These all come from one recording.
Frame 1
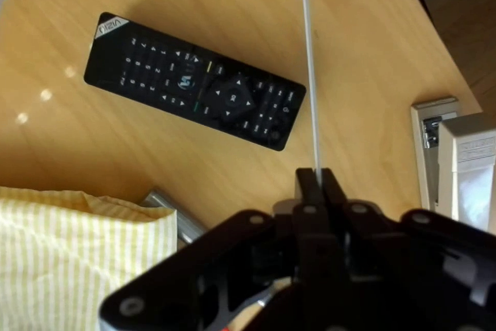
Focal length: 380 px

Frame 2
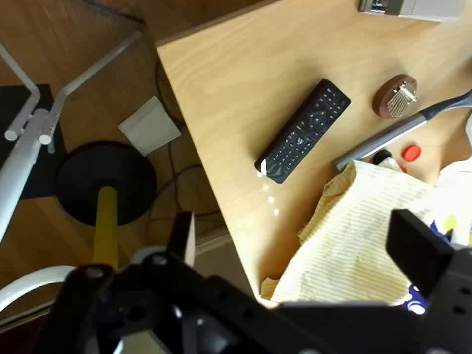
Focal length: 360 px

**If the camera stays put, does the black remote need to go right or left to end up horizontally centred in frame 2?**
left

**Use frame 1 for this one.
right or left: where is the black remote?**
left

